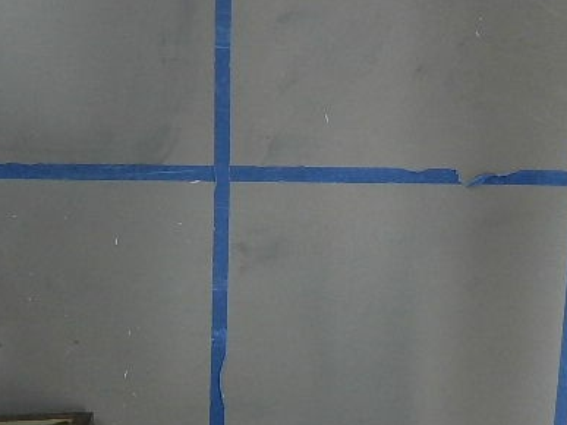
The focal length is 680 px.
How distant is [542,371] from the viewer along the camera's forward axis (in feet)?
1.554

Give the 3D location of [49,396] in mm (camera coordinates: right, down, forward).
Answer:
(-152, 119, 424)

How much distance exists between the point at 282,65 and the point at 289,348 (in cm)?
18.1

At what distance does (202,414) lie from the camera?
0.440 meters

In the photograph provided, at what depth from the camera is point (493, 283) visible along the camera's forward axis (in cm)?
46.4

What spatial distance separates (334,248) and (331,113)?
8.6 cm

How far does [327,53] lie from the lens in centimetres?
43.6

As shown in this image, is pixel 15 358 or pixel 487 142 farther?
pixel 487 142

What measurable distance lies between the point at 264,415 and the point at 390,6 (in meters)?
0.274

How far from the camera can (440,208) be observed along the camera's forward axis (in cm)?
45.4

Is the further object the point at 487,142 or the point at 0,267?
the point at 487,142

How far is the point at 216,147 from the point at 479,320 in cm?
21.0

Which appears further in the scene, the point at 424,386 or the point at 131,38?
the point at 424,386

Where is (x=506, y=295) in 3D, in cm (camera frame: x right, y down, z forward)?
(14.8, 5.6, 46.6)

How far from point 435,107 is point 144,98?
18.5cm

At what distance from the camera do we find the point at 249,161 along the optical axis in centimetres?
43.3

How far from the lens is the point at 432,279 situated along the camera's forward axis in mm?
457

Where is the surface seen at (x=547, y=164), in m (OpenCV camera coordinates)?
(0.172, -0.031, 0.463)

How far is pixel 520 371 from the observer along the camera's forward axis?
471 mm

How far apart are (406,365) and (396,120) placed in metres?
0.162

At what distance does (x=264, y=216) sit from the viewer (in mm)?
437
